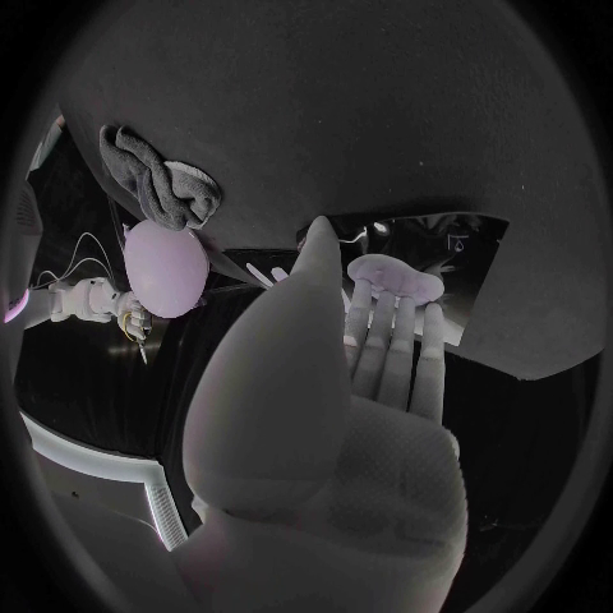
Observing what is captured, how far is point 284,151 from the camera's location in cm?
8.4

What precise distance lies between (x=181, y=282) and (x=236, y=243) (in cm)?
13.3

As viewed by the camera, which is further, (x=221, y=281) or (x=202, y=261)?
(x=221, y=281)

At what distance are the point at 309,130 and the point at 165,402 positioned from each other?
188.9 cm

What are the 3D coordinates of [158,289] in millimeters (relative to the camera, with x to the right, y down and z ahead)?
(-265, -24, 238)

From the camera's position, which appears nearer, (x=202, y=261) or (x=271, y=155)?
(x=271, y=155)

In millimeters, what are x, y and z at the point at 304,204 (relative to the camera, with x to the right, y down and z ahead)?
(-3, -59, 118)

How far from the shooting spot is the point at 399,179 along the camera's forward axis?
0.223ft

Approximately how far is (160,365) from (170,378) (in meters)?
0.140

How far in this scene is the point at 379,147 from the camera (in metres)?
0.060

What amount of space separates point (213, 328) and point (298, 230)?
1195 millimetres

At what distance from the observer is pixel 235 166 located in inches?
4.23

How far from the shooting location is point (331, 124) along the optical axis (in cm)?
6.1

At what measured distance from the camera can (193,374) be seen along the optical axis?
1112 mm

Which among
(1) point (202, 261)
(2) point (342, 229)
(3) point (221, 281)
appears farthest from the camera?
(3) point (221, 281)

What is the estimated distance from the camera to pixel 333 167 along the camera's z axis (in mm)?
81

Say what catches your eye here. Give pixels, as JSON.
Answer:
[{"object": "end packet", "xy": [448, 235]}]

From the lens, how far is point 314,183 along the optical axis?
0.316ft
